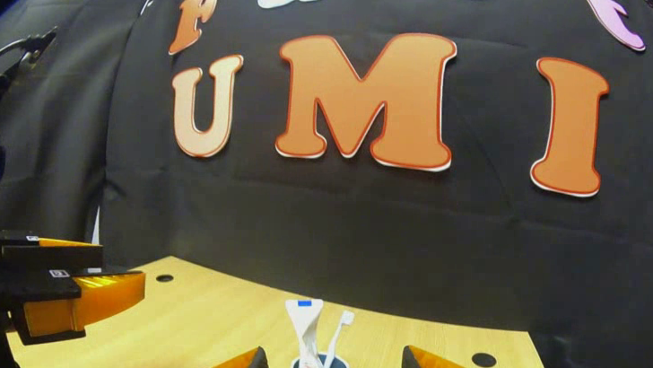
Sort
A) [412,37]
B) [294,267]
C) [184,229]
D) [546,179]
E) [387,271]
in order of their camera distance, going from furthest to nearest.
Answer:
[184,229], [294,267], [387,271], [412,37], [546,179]

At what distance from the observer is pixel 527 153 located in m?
0.43

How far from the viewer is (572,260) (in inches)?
15.76

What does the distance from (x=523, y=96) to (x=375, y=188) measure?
14.31 inches

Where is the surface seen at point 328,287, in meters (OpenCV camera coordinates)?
(0.005, 0.273, 0.628)

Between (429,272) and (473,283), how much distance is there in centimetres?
9.9

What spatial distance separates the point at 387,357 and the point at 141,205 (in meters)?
0.89

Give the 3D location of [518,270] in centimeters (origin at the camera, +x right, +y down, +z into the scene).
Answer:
(38.4, 17.8, 45.5)

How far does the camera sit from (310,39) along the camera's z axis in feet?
1.86

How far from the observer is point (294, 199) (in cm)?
63.2

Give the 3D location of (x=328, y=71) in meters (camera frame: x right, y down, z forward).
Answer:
(0.004, -0.269, 0.560)

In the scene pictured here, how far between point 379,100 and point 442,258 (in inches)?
14.60

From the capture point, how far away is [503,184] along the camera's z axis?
1.500ft

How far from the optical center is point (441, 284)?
1.716 feet

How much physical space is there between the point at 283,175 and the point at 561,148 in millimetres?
582

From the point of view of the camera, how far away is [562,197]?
407 mm

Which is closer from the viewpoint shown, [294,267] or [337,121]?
[337,121]

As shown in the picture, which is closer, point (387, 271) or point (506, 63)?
point (506, 63)

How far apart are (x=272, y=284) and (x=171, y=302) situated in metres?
0.27

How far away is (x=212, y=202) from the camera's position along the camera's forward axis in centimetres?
74.0

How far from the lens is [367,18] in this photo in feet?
1.69

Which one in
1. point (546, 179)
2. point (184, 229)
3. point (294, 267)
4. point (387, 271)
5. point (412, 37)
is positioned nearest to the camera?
point (546, 179)

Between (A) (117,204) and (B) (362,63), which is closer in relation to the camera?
(B) (362,63)
